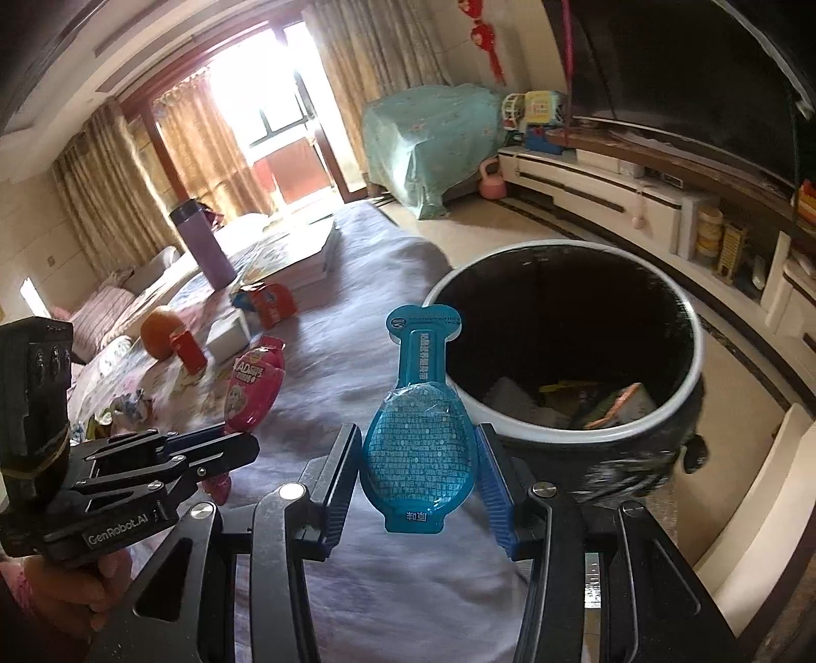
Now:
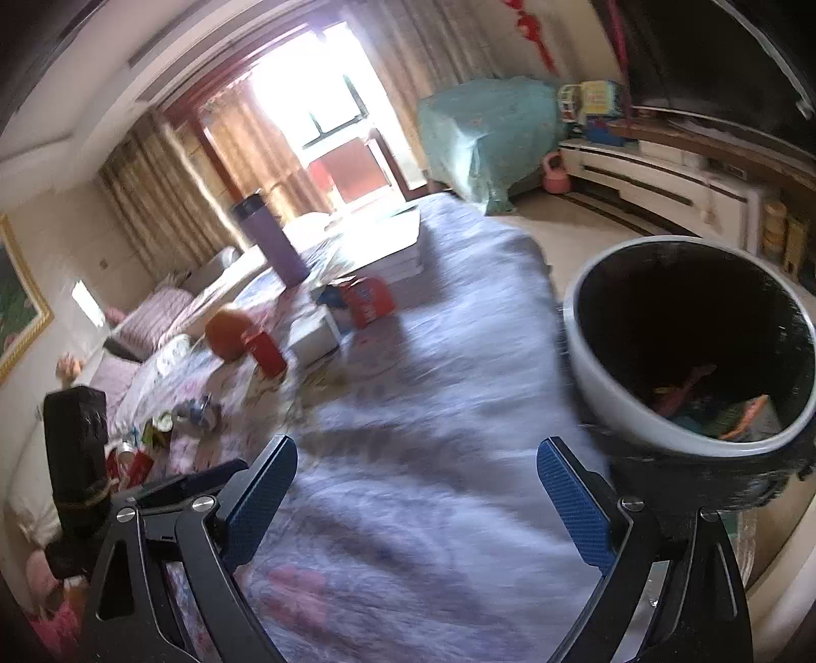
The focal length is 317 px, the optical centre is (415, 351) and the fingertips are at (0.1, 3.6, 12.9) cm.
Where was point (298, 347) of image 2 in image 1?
[212, 346]
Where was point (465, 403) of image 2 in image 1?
[332, 391]
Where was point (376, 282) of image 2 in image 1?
[280, 287]
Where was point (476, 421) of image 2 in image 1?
[338, 406]
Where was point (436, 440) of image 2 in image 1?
[309, 422]
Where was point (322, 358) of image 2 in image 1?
[234, 355]
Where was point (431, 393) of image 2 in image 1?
[310, 384]
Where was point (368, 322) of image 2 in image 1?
[274, 323]
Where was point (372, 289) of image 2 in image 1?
[276, 294]
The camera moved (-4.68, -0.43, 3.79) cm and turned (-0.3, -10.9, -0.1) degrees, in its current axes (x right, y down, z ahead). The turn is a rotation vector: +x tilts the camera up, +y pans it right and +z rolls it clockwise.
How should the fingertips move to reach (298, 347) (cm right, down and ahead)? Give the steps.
In image 1: (212, 346)
Lens distortion: too large to triangulate
Estimated depth ~ 30.7 cm
Right of the camera ~ -12.0 cm
Down from the camera ~ -0.4 cm
From the fingertips = (right, down, depth) - fingertips = (-12.0, -0.4, 30.7) - (0.1, 3.6, 12.9) = (-12.1, -4.0, 17.8) cm
Between the fingers? no
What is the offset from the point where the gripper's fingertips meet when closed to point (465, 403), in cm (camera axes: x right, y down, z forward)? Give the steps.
In image 1: (332, 391)
Lens distortion: small
Without the rotation = (332, 391) rotated by (0.3, 10.9, 0.1) degrees = (394, 388)
Disparity in x = 394 - 465 = -71 px
Pixels from centre = 394 - 415 = -21 px
Depth = (focal length * move right - pixels from centre * move ahead) / disparity = (317 * (-4.68) - (-21) * 3.79) / (-71) = (-1483.56 - (-79.59)) / (-71) = -1403.97 / (-71) = 19.8 cm
Right of the camera = (x - centre x) * depth / focal length = (465 - 415) * 19.8 / 317 = 3.1 cm
Down from the camera = (y - centre y) * depth / focal length = (403 - 351) * 19.8 / 317 = 3.2 cm
From the fingertips = (right, down, depth) - fingertips = (3.1, 3.2, 19.8) - (0.1, 3.6, 12.9) = (3.0, -0.4, 6.9) cm
Between the fingers? no
